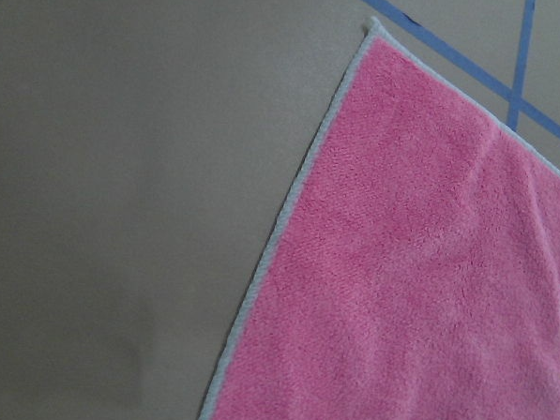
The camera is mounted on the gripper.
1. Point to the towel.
(424, 283)
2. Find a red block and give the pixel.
no red block in view
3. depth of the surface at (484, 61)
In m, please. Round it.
roughly 0.29 m
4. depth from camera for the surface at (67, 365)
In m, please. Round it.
roughly 0.17 m
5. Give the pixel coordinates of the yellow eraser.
not in view
